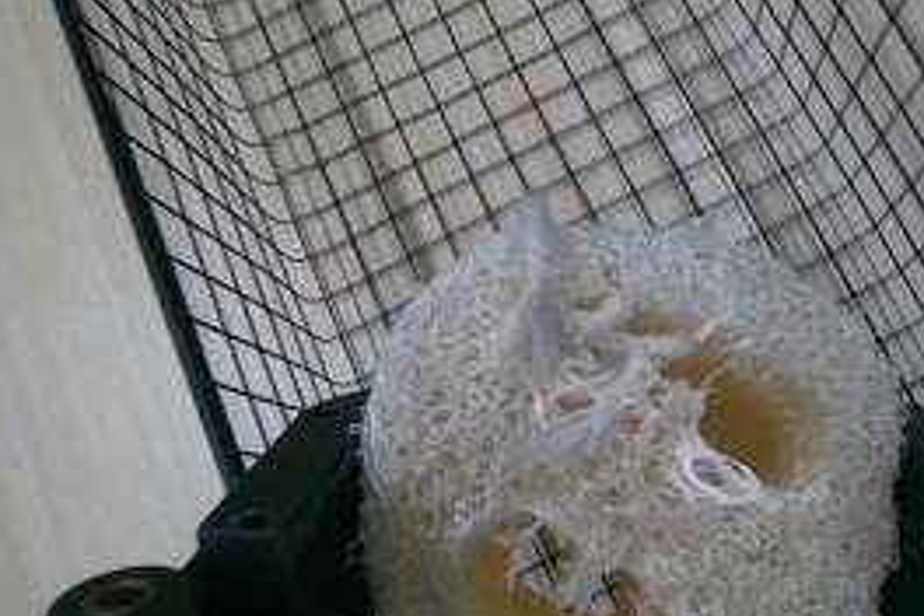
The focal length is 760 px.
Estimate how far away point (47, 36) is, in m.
0.24
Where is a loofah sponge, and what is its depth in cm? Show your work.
Position in the image: (631, 442)
Endpoints: (365, 477), (889, 508)
Span in pixels = √((889 - 365)² + (508 - 477)²) = 525 px
Actual span ≈ 5.6 cm
Depth = focal length × actual span / span in pixels = 760 × 5.6 / 525 = 8.1 cm
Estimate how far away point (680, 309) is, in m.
0.08
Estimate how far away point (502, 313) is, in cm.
7.8
